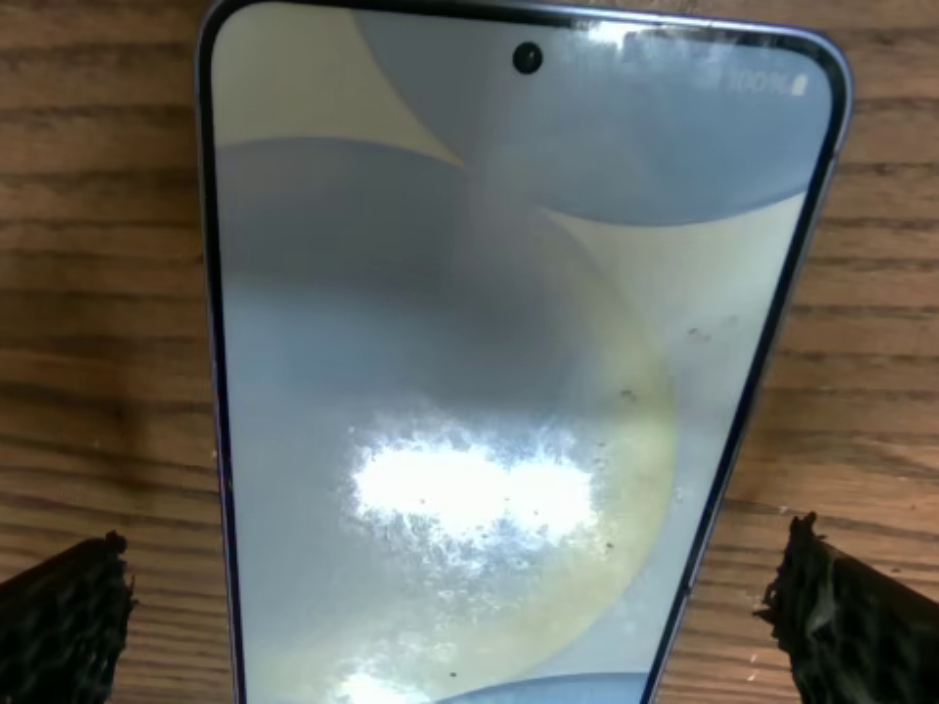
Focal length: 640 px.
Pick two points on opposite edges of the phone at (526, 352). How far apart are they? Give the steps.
Physical size ~ 7.9 cm
Opposite edges: (214, 352), (767, 352)
Size in pixels = 767 - 214 = 553 px
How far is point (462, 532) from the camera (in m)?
0.10
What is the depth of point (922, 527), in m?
0.11
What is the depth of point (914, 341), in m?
0.10
